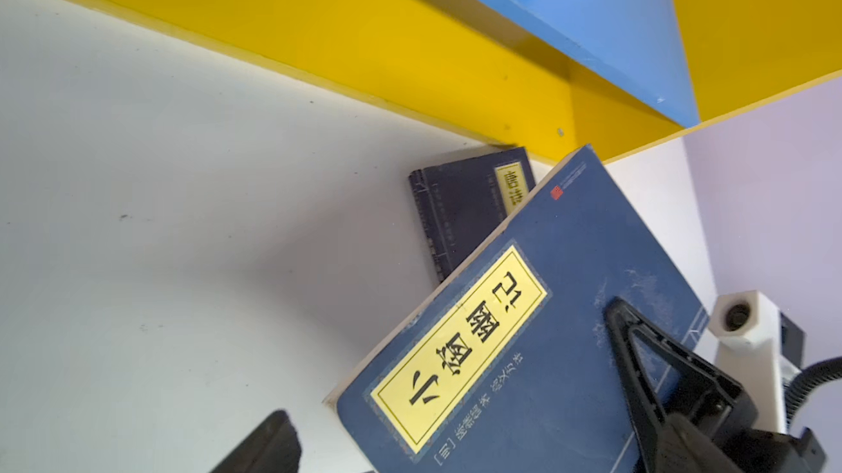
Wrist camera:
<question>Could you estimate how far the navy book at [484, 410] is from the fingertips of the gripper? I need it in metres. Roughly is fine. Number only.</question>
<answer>0.10</answer>
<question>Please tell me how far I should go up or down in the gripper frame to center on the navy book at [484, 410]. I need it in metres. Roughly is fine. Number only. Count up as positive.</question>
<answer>-0.08</answer>
